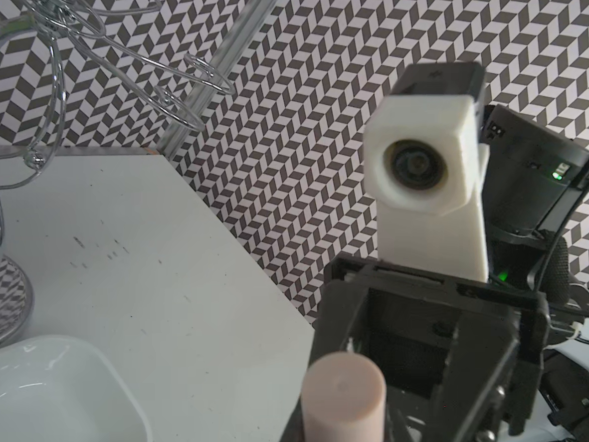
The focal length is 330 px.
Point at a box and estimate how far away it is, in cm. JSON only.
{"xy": [110, 403], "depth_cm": 35.9}
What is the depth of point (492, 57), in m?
0.605
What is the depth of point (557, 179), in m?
0.186
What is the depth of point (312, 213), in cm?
75.9
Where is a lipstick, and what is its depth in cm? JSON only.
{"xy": [343, 413], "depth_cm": 7.1}
